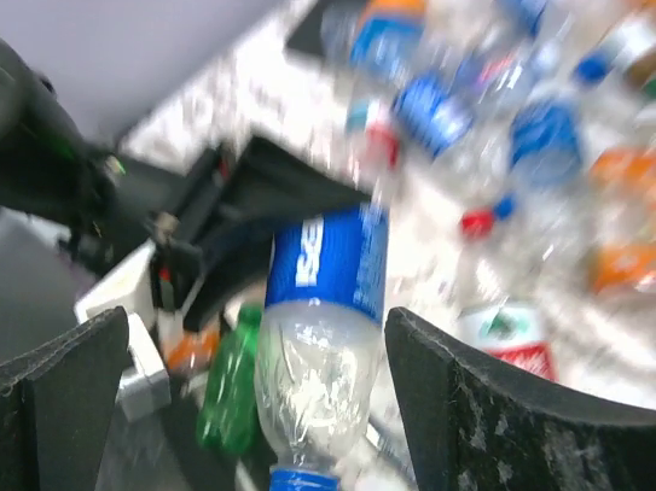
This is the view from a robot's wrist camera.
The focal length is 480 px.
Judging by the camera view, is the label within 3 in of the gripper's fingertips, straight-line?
Nope

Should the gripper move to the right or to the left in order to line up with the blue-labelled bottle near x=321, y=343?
Right

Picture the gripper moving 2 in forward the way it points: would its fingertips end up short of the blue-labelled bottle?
Nope

